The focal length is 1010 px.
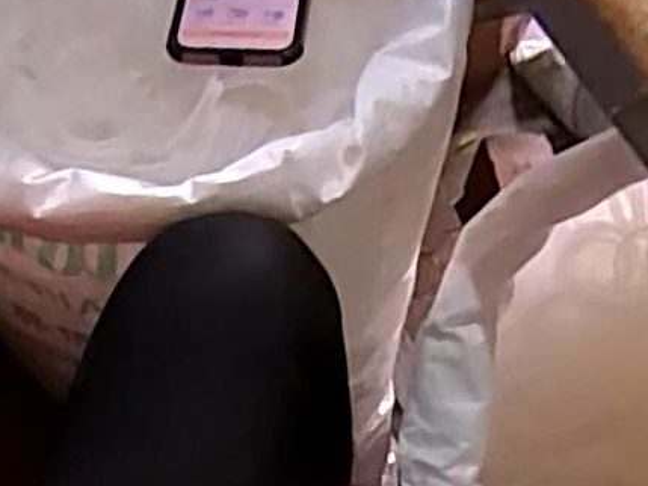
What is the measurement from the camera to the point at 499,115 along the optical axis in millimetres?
1364

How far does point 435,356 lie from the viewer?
71.6 centimetres

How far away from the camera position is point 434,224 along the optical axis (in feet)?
3.992

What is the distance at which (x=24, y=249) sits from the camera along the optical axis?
23.28 inches

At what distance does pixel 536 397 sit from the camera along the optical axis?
2.647ft

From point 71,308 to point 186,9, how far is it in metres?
0.201

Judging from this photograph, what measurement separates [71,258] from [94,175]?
0.174 feet

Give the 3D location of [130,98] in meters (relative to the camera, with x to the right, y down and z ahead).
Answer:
(-0.122, -0.090, 0.627)

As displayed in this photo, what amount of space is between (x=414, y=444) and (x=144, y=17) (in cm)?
34.4

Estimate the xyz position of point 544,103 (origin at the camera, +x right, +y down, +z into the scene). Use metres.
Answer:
(0.277, -0.176, 1.319)

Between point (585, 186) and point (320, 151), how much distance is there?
22.6 centimetres

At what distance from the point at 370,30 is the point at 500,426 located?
356mm

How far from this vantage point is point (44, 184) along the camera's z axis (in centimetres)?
54.8

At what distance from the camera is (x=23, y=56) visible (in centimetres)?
63.5

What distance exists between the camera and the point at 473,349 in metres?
0.708

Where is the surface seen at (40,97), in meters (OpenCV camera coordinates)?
(-0.181, -0.093, 0.633)

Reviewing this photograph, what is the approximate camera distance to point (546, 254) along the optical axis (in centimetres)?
81.0

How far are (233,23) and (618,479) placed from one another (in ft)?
1.481
